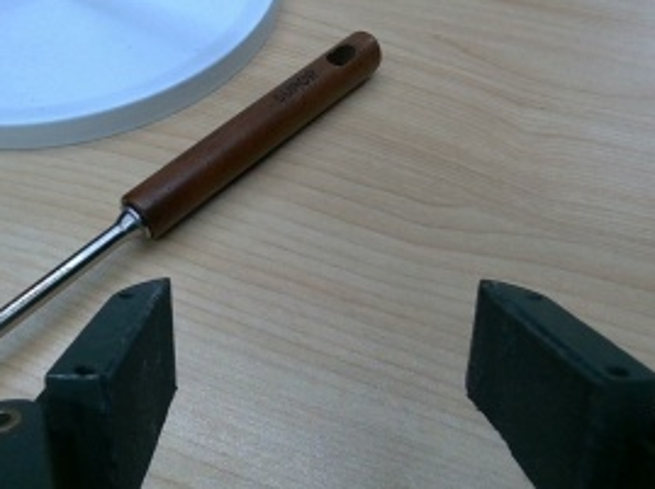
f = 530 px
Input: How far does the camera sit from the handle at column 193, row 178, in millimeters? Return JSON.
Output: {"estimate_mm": 178}
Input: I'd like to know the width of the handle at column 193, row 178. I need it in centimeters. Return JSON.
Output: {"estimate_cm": 1.6}
